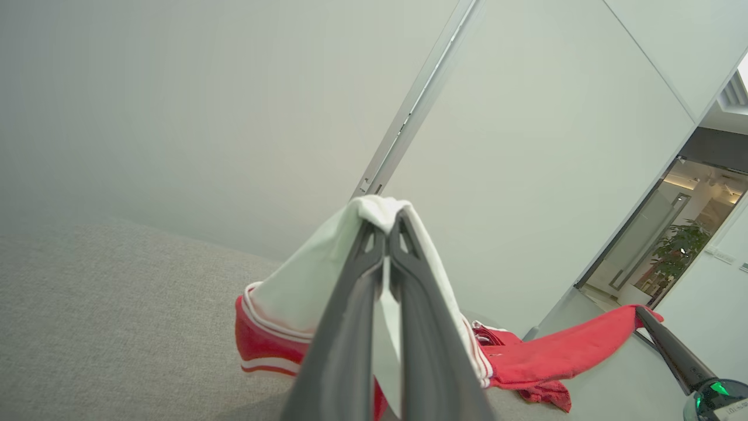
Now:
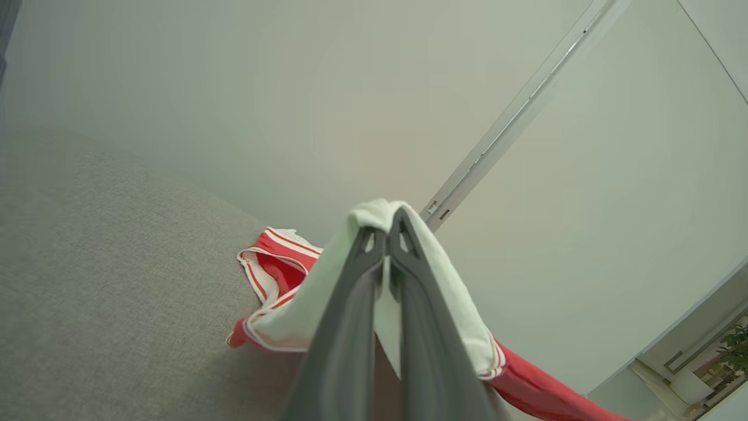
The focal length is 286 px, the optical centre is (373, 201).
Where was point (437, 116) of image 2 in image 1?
[351, 92]
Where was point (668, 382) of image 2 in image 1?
[615, 298]
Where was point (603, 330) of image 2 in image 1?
[542, 266]
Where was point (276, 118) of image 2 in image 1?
[179, 120]
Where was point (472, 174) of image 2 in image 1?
[397, 146]
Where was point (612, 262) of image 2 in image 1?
[539, 204]
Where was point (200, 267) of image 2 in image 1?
[94, 296]
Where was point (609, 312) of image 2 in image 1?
[544, 250]
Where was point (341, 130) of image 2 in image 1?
[254, 122]
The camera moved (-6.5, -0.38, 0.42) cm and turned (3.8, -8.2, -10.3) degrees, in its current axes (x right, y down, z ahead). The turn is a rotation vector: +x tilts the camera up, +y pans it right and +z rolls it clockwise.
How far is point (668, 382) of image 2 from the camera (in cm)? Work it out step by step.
In image 1: (615, 298)
Lens distortion: too large to triangulate
Estimated depth ≈ 351.0 cm
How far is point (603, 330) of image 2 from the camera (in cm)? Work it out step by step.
In image 1: (542, 266)
Lens distortion: too large to triangulate
Estimated depth ≈ 98.5 cm
